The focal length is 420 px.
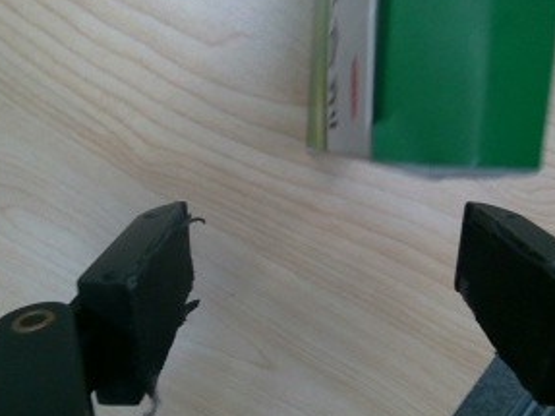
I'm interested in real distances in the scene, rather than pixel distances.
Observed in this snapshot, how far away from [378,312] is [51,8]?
0.209m

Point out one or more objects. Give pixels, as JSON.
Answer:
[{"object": "box", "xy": [453, 66]}]

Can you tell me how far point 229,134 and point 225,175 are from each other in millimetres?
19

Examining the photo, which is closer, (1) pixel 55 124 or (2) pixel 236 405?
(1) pixel 55 124

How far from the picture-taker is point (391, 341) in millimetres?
217

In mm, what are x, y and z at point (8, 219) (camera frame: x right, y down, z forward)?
(-127, 6, 202)

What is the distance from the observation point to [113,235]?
20.4 cm

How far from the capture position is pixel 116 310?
70mm

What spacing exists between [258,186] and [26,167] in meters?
0.108

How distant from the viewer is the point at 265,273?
209 mm

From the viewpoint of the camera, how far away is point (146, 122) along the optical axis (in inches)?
7.74

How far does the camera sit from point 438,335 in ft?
0.713

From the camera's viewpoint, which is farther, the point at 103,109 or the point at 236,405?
the point at 236,405

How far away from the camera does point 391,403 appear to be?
8.77 inches

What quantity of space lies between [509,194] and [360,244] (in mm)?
79

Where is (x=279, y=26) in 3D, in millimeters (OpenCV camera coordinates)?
(1, -83, 191)

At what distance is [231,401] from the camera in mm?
220
